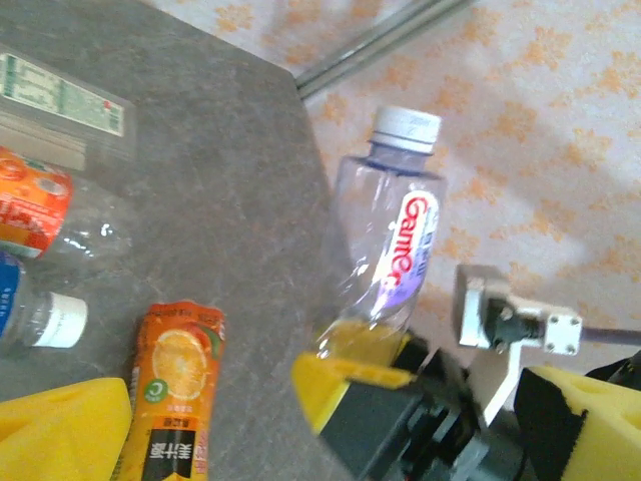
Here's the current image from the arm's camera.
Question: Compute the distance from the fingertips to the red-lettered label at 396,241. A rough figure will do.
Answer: 11 cm

